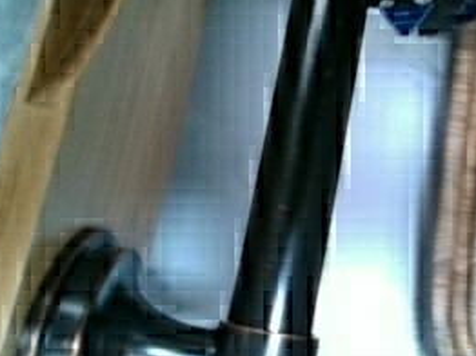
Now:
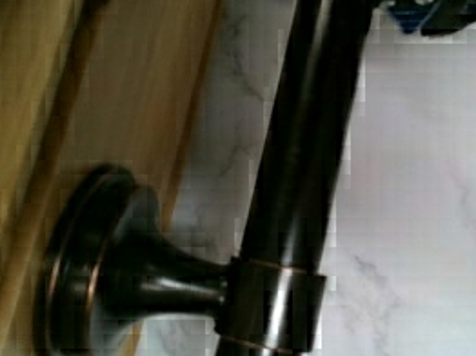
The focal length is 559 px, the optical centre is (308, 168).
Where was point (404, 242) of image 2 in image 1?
[181, 244]
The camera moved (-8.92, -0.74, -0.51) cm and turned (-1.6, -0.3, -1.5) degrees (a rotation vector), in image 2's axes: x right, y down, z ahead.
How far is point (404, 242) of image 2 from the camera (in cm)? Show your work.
In image 1: (181, 244)
Lens distortion: small
Without the rotation = (181, 244) rotated by (1.6, 0.3, 1.5) degrees = (183, 225)
Shift in x = 183 - 404 = -221 px
Pixels from centre = 183 - 308 = -125 px
Depth = (focal length · move right - pixels from centre · move ahead) / shift = (559 · (-8.92) - (-125) · (-0.51)) / (-221) = (-4986.28 - 63.75) / (-221) = -5050.03 / (-221) = 22.9 cm
